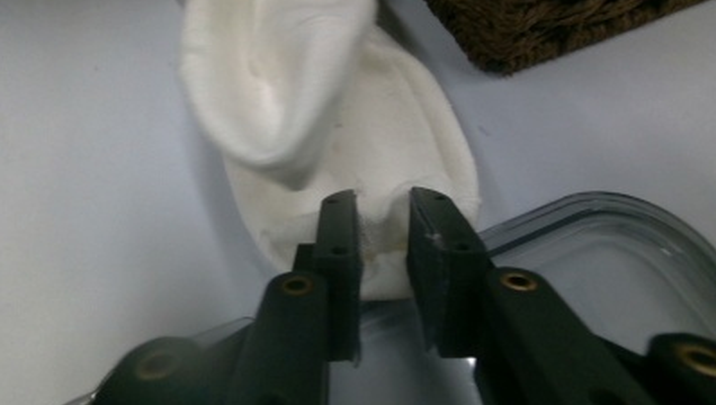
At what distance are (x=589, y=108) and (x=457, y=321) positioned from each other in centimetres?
11.0

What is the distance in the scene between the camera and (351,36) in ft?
0.41

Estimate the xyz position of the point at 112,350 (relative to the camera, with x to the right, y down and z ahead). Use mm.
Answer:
(-69, 42, 108)

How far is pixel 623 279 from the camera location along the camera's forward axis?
114 millimetres

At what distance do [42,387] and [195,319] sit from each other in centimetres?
4.3

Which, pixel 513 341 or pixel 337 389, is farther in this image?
pixel 337 389

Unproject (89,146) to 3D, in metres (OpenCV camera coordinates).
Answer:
(-0.099, -0.020, 0.140)

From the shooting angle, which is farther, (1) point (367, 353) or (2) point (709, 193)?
(2) point (709, 193)

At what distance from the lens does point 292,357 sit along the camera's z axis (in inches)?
2.10

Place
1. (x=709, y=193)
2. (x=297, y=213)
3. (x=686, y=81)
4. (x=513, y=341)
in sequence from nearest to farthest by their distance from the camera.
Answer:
(x=513, y=341) < (x=297, y=213) < (x=709, y=193) < (x=686, y=81)

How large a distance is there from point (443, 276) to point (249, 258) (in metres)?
0.07

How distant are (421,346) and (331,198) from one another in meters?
0.05

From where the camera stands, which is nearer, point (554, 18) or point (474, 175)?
point (474, 175)

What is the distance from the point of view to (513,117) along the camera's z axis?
0.14 metres

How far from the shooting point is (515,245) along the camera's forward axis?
11.7 centimetres

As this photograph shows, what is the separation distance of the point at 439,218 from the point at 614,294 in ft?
0.22

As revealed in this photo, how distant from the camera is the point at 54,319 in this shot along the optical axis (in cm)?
11.2

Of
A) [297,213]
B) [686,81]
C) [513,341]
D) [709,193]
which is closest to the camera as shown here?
[513,341]

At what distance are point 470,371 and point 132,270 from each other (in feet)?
0.34

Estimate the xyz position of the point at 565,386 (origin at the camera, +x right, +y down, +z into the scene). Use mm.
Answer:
(26, 23, 49)

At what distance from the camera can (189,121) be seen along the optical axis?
0.472ft

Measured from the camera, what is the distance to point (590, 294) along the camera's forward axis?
112 mm

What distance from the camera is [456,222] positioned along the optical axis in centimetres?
8.0
